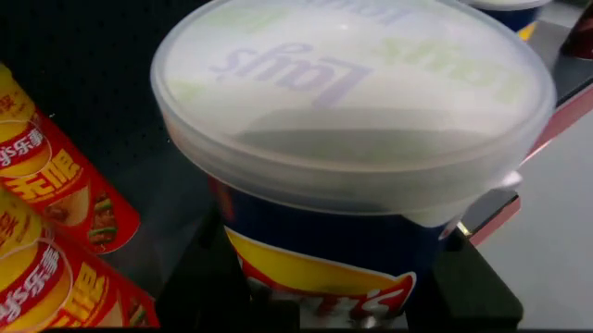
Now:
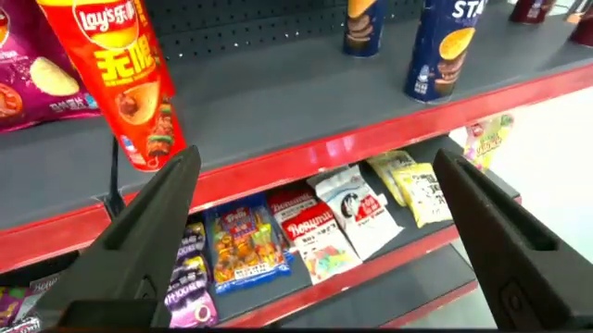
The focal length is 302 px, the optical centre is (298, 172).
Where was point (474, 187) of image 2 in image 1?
on the gripper
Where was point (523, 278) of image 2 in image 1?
on the gripper
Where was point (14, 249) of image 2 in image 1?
out of view
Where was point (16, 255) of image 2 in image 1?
out of view
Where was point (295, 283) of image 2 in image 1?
out of view
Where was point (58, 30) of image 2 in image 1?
out of view
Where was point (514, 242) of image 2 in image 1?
on the gripper
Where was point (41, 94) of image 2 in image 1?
out of view
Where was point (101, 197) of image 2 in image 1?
out of view
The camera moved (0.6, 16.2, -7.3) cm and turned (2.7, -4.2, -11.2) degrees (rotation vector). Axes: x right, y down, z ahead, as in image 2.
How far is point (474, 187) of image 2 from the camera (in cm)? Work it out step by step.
Same point in image 1: it moves with the camera, so can't triangulate
Estimated depth ≈ 10.3 cm
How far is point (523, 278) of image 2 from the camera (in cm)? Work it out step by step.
Same point in image 1: it moves with the camera, so can't triangulate
Estimated depth ≈ 7.7 cm
